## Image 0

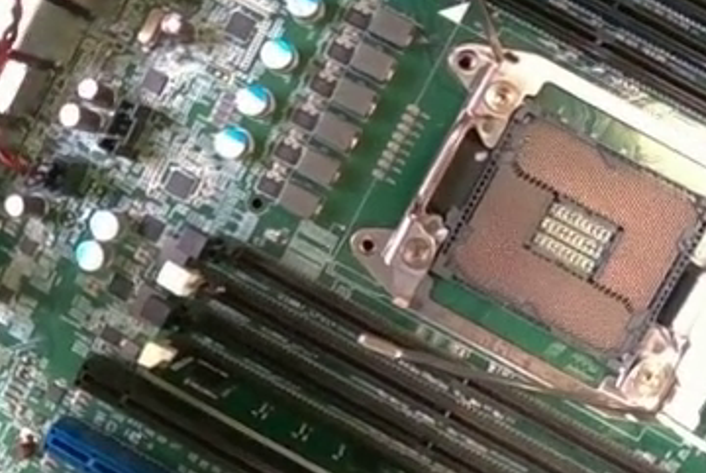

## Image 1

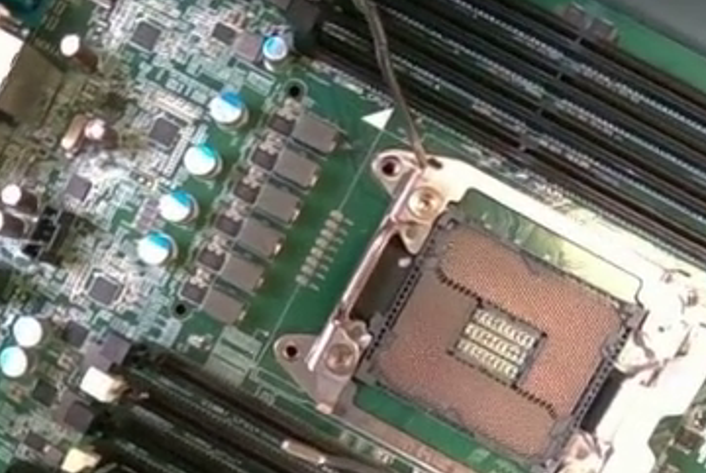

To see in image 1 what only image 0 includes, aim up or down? down
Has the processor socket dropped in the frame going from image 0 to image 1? yes
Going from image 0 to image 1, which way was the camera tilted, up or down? up
